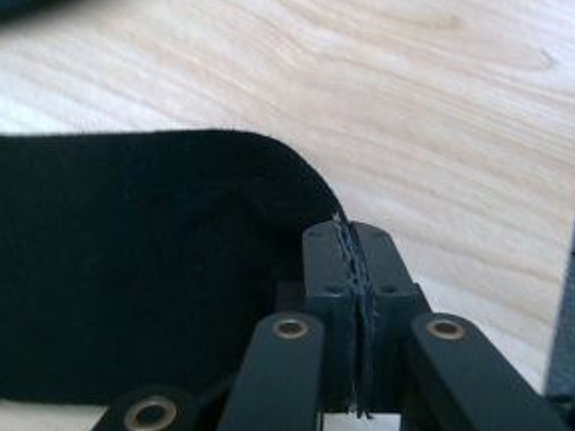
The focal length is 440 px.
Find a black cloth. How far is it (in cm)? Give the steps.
Position in the image: (89, 253)
Endpoints: (105, 402), (110, 135)
Size in pixels = √((110 − 105)² + (402 − 135)²) = 267 px
Actual size ≈ 8.5 cm
Distance from the camera = focal length × actual size ÷ size in pixels = 440 × 8.5 ÷ 267 = 14.0 cm
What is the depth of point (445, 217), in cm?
14.8
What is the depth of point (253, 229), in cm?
12.6
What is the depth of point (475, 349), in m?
0.066
